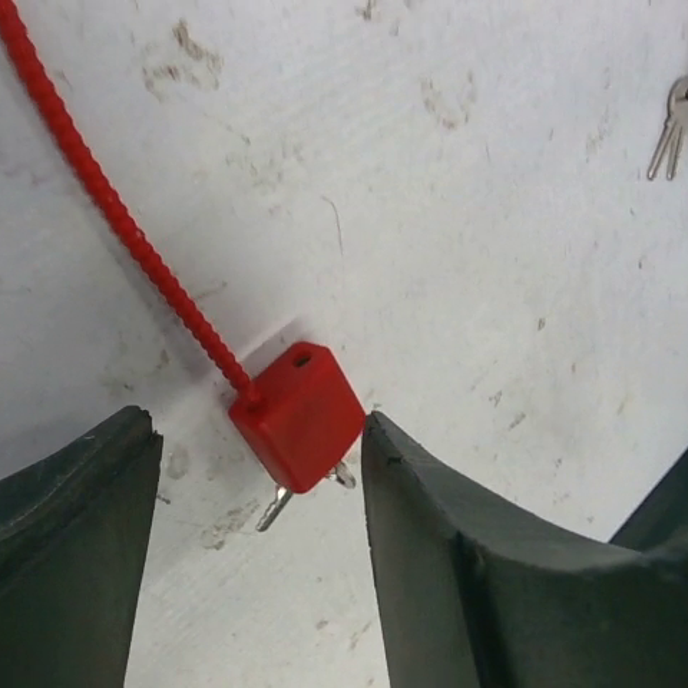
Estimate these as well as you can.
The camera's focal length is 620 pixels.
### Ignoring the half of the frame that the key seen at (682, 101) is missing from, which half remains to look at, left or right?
Right

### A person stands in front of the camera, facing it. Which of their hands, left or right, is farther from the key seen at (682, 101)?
Right

